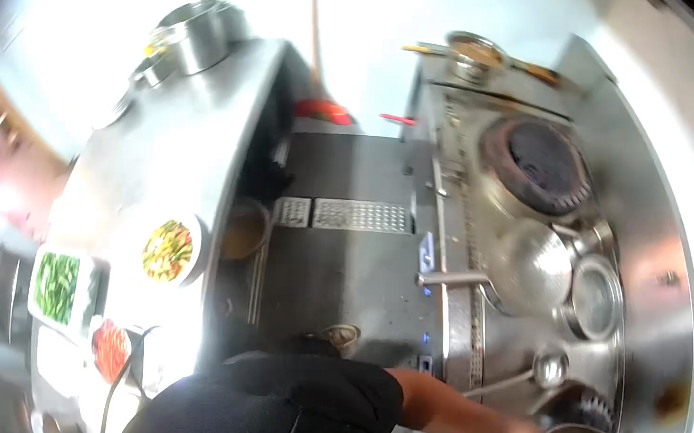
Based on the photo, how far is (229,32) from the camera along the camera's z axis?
1134 millimetres

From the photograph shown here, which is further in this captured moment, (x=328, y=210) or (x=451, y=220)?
(x=328, y=210)

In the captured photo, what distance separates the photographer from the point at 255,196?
1.447 meters

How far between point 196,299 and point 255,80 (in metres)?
1.112

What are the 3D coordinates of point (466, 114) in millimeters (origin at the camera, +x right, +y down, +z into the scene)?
(485, -435, 1083)

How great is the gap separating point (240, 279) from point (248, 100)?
86.1 cm

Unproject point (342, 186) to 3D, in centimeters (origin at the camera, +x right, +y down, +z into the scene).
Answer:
(-3.0, -17.9, 173.1)

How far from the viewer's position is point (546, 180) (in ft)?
3.175

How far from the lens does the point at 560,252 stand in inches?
28.19

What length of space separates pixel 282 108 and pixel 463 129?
943 mm

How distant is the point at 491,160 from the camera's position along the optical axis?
2.882ft

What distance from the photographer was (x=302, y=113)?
154.9 cm

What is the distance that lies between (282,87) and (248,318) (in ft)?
3.896

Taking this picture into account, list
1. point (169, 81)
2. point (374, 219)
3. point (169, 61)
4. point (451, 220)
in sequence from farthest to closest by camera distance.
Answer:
point (374, 219) > point (169, 81) > point (169, 61) > point (451, 220)

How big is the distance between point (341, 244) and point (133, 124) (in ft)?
4.121

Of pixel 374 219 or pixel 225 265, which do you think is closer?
pixel 225 265

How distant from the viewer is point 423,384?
0.322 meters

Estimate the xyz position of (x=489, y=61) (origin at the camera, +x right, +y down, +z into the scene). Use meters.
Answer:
(0.636, -0.736, 1.078)

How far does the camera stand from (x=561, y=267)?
716 millimetres

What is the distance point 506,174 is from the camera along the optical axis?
2.746ft

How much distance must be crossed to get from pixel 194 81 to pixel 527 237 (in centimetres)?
154.1

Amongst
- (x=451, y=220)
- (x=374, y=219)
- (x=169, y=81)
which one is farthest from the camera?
(x=374, y=219)
